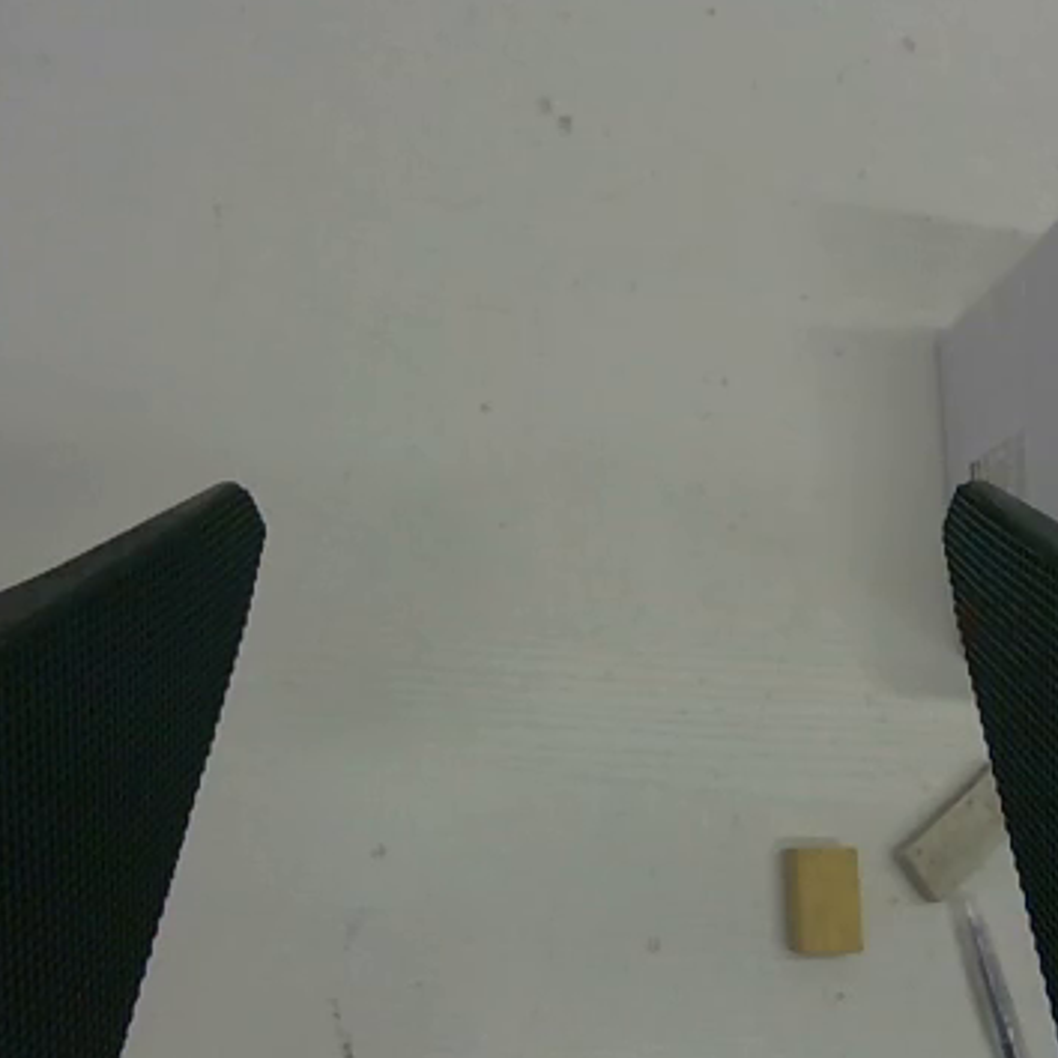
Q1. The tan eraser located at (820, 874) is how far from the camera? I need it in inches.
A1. It's about 14.9 in away.

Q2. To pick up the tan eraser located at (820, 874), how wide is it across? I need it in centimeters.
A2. 2.4 cm, roughly.

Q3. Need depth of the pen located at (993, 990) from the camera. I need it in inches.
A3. I'd estimate 15.3 in.

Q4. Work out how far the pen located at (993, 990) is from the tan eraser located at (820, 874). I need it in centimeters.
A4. That's roughly 7.4 cm.

